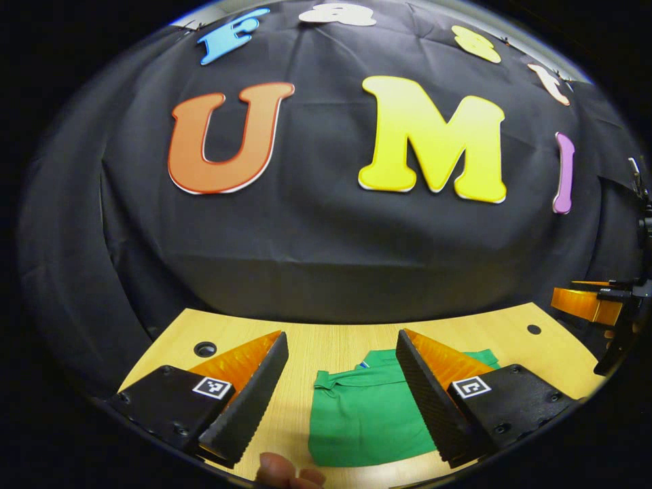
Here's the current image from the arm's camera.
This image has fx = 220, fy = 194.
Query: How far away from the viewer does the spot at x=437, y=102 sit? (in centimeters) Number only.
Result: 31.3
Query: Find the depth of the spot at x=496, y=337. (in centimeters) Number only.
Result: 34.0
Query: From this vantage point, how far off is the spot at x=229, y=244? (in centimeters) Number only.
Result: 41.2
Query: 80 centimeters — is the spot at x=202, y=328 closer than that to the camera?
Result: Yes
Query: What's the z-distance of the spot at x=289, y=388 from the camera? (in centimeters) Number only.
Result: 27.4
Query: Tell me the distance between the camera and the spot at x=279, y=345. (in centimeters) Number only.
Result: 12.4
